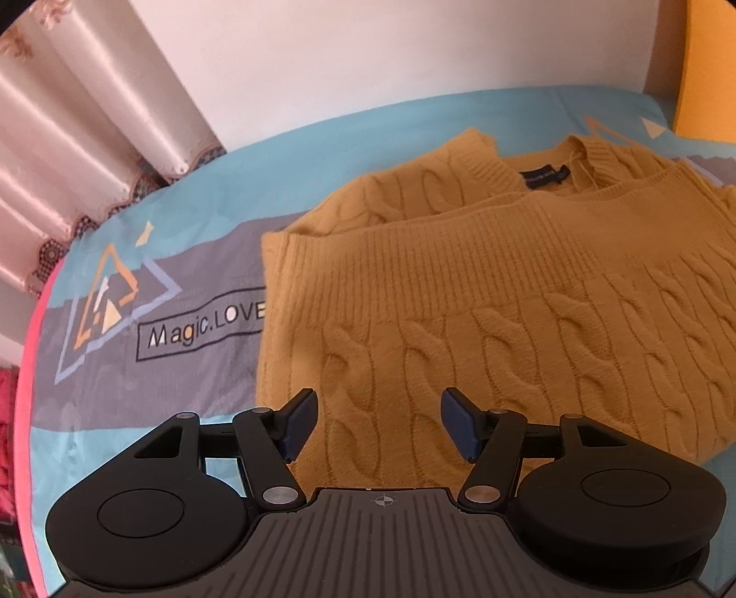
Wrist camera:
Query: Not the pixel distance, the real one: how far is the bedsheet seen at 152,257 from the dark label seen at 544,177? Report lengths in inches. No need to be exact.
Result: Somewhere around 16 inches.
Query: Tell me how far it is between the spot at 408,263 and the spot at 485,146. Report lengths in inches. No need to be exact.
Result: Looks like 6 inches.
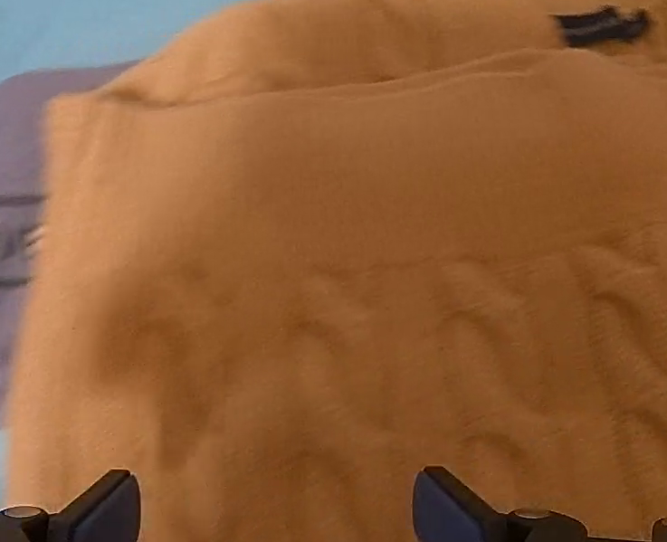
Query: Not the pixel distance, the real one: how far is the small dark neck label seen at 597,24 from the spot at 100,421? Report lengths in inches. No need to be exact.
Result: Somewhere around 11 inches.
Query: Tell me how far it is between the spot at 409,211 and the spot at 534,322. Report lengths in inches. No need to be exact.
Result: Looks like 2 inches.
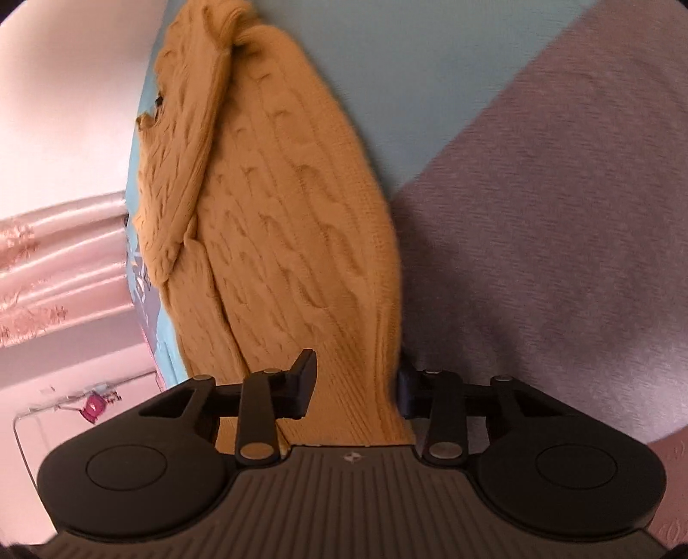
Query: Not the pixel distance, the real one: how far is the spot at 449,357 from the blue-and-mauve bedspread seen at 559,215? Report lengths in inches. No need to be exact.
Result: Somewhere around 3 inches.
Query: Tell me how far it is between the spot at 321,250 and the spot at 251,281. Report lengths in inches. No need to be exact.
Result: Looks like 3 inches.
